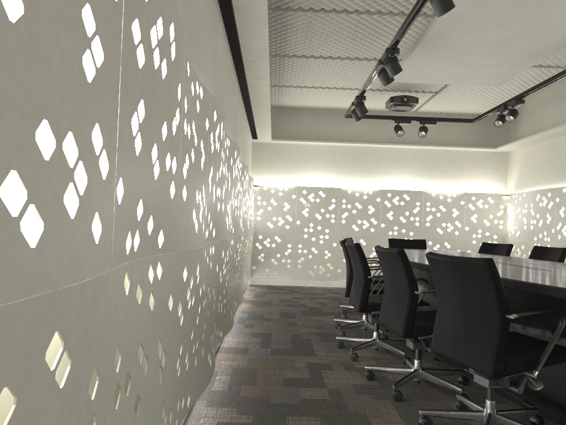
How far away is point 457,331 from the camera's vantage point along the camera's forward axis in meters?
2.03

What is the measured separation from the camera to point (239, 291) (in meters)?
4.48

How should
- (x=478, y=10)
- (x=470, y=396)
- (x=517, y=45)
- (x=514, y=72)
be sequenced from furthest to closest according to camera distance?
1. (x=514, y=72)
2. (x=517, y=45)
3. (x=478, y=10)
4. (x=470, y=396)

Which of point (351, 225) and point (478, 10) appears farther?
point (351, 225)

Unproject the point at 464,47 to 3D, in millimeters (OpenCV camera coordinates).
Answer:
(1286, -1165, 3472)

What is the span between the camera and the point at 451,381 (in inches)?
110

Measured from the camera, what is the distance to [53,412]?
0.65m

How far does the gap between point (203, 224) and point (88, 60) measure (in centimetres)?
114

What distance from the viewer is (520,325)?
8.03 ft

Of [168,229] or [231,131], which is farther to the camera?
[231,131]

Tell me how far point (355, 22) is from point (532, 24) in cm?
136

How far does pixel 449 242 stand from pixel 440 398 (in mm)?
4676

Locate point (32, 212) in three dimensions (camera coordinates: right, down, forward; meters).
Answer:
(-0.37, 0.00, 0.72)

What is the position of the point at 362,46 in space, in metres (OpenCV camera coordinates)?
(0.72, -1.50, 4.41)

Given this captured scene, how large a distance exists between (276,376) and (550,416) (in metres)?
1.36

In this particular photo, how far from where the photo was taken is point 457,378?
2.84 meters

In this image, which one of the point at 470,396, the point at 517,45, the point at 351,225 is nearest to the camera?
the point at 470,396

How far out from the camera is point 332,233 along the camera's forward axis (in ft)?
22.6

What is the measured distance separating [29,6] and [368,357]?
10.0ft

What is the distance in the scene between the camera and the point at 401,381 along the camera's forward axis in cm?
248

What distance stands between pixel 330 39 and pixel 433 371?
290cm

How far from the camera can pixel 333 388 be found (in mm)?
2586
